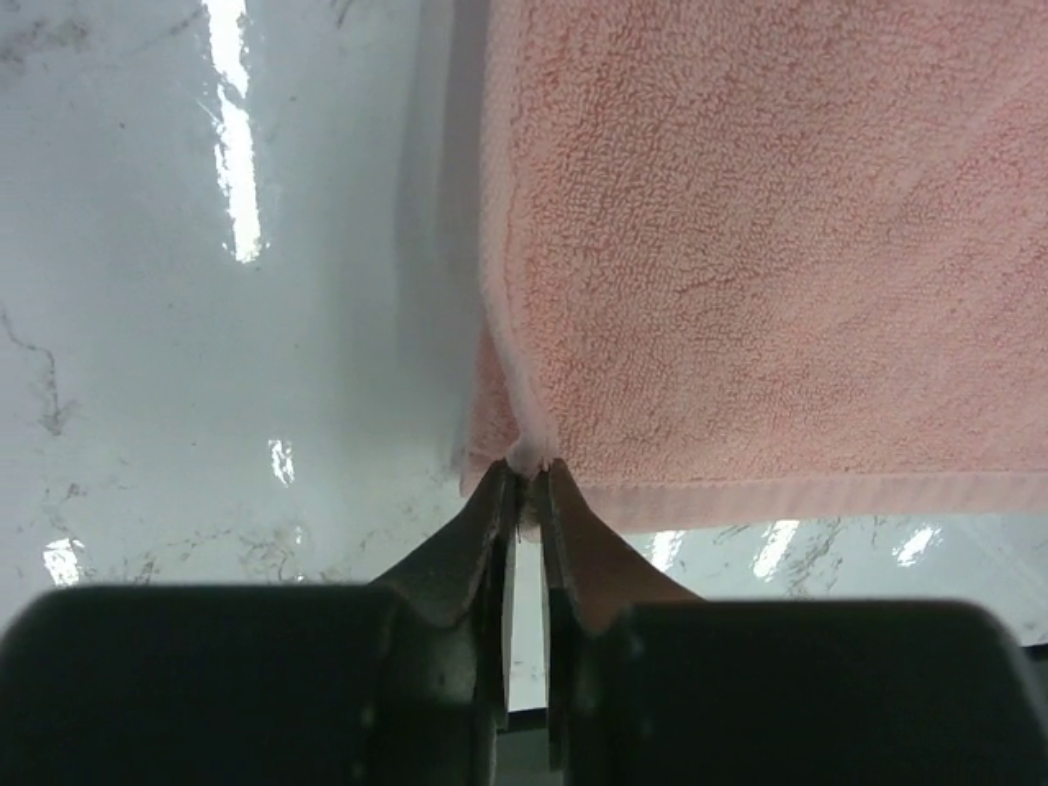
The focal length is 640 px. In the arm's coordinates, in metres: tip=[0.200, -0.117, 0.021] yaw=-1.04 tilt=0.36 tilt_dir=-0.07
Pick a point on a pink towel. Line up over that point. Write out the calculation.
Pink towel: at (765, 216)
Where the gripper would land: (526, 475)
Offset right in the image ≈ 0.053 m
Offset up in the image ≈ 0.055 m
Image right, in the arm's axes = (cos(yaw), sin(yaw)) = (cos(-1.04), sin(-1.04)) = (0.506, -0.862)
Image up, in the arm's axes = (-sin(yaw), cos(yaw)) = (0.862, 0.506)
Move = offset right · image right + offset up · image up = 0.053 · (0.506, -0.862) + 0.055 · (0.862, 0.506) = (0.074, -0.018) m
Target = tip + move = (0.200, -0.117) + (0.074, -0.018) = (0.274, -0.135) m
Distance to move = √(0.074² + (-0.018)²) = 0.076 m
Lined up before moving (within 0.02 m)? 0.076 ≥ 0.02, so no
